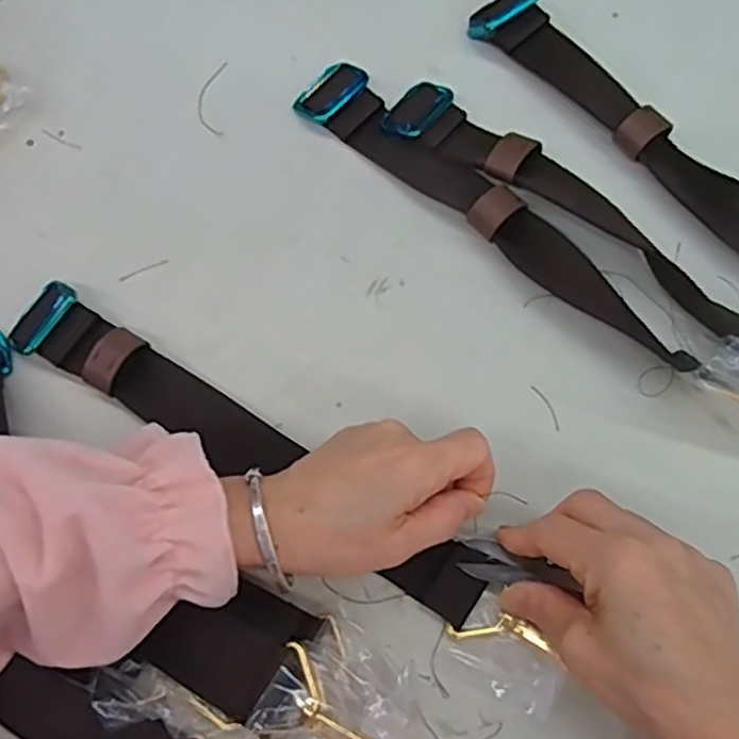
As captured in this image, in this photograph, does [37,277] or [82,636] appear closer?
[82,636]

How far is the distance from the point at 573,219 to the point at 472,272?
0.064 meters

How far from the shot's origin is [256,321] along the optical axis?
0.394 metres

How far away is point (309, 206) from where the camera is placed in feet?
1.371

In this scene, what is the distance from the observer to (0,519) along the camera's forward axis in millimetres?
251

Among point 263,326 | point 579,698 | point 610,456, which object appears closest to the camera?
point 579,698

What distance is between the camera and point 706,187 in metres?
0.406

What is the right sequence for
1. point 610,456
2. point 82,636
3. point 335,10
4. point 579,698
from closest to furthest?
1. point 82,636
2. point 579,698
3. point 610,456
4. point 335,10

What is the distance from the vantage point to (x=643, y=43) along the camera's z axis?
1.463 ft

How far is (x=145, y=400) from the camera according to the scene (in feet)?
1.219

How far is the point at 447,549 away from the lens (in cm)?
33.9

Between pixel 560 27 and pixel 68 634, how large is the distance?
0.420m

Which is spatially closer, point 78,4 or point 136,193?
point 136,193

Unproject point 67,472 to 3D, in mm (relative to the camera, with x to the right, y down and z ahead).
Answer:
(-113, 39, 266)

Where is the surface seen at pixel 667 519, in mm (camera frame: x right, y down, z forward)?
(146, 74, 338)

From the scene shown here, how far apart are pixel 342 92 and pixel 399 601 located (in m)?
0.294

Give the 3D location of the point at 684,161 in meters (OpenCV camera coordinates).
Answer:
(0.181, -0.119, 0.413)

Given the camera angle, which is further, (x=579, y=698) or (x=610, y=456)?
(x=610, y=456)

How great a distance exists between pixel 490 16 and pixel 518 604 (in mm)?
338

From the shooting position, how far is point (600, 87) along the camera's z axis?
0.428 meters

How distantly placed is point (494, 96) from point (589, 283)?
0.133m

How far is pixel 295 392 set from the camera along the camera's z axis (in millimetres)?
377

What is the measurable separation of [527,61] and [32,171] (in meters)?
0.302
